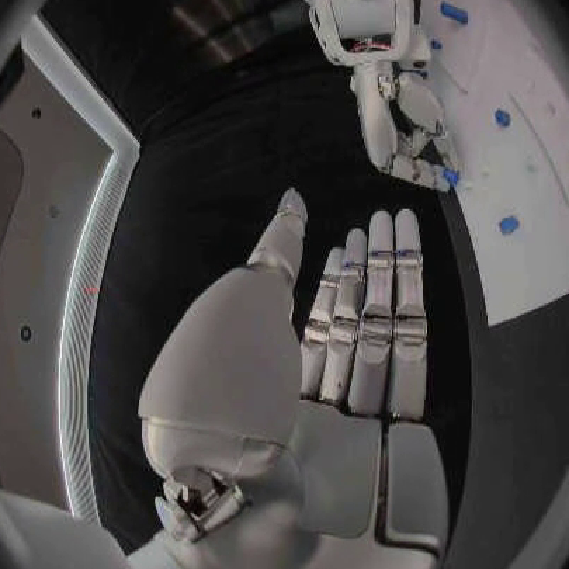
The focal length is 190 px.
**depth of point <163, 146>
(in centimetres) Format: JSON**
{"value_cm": 112.0}

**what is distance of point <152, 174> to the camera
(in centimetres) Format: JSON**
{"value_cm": 104.7}

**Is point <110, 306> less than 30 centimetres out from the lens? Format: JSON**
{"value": false}

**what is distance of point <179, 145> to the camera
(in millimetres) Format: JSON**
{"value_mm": 1065}

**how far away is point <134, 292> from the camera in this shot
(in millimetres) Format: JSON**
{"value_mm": 793}

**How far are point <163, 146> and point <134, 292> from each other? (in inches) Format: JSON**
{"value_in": 36.9}

